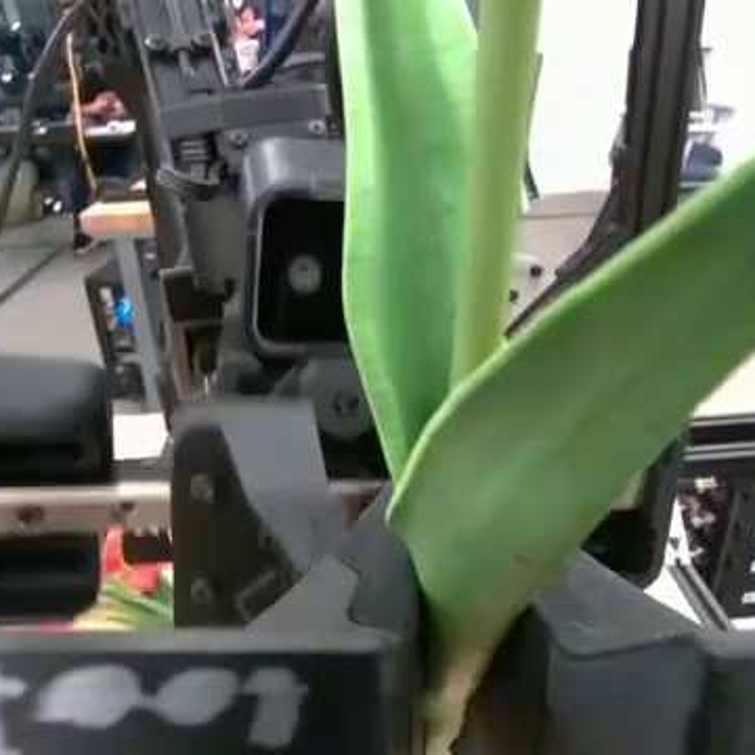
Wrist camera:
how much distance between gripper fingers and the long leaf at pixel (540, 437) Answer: 48 millimeters.
